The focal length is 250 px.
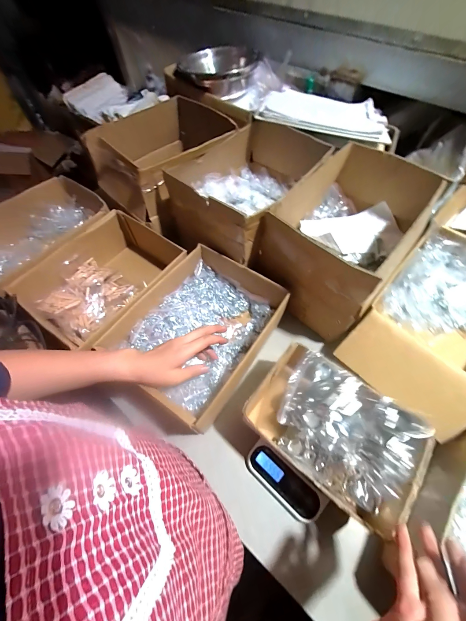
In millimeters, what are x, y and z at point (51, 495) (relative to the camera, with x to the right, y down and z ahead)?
(-131, 134, 181)

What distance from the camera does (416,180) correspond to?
53.1 centimetres

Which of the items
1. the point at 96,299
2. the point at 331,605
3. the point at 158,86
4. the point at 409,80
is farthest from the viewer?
the point at 158,86

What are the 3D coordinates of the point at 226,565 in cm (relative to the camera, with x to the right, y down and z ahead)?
(-0.9, 33.2, 32.6)

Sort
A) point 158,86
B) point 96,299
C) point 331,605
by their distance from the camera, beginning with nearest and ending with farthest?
1. point 331,605
2. point 96,299
3. point 158,86

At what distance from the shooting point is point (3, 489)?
0.540ft

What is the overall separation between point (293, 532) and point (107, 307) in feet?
1.916

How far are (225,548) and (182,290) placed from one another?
450 millimetres

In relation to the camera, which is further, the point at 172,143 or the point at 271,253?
the point at 172,143

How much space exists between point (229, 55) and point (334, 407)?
97.5 centimetres

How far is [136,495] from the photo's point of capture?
243 mm

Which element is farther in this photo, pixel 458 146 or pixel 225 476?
pixel 458 146

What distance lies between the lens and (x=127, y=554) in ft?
0.657

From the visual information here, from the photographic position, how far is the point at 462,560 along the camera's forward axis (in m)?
0.243

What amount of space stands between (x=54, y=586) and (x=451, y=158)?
1.026m

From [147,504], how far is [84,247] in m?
0.604

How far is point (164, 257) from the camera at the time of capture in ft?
2.394

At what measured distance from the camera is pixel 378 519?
1.180 ft

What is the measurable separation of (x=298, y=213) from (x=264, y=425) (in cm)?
46.2

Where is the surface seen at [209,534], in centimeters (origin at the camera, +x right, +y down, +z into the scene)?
(-3.0, 28.1, 31.3)

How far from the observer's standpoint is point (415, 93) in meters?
0.661

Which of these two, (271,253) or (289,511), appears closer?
(289,511)

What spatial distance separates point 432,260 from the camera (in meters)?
0.566
